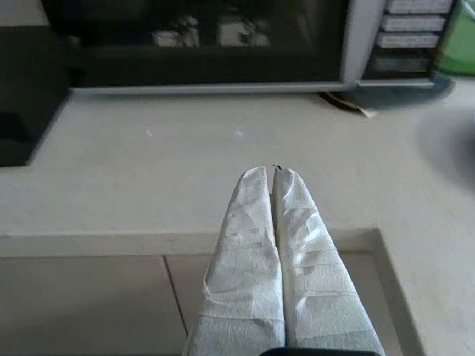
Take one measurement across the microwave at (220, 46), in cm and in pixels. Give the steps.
Actual span ≈ 48.2 cm
Endpoints: (63, 46), (440, 46)
Apparent span = 440 - 63 = 377 px
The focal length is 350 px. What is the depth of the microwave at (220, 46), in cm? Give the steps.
Distance = focal length × actual span / apparent span = 350 × 48.2 / 377 = 44.7 cm
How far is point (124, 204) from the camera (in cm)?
37.3
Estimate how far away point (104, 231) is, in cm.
35.1
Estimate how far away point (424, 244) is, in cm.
33.1
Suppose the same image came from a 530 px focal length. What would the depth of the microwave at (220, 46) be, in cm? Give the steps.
Distance = focal length × actual span / apparent span = 530 × 48.2 / 377 = 67.8 cm
